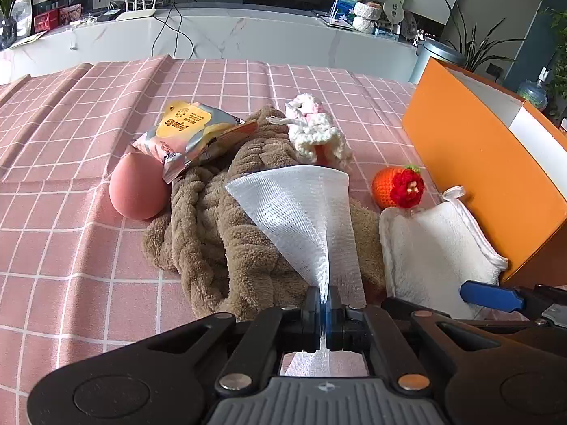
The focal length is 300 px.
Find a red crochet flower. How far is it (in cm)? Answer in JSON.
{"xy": [400, 188], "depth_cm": 25.6}
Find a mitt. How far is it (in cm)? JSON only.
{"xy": [434, 251], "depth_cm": 24.0}
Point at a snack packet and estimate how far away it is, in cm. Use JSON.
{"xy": [190, 133], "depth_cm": 22.4}
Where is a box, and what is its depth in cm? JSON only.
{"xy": [487, 178], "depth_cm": 26.1}
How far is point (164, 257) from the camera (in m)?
0.19
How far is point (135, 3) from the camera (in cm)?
99.4
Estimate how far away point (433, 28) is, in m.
1.58
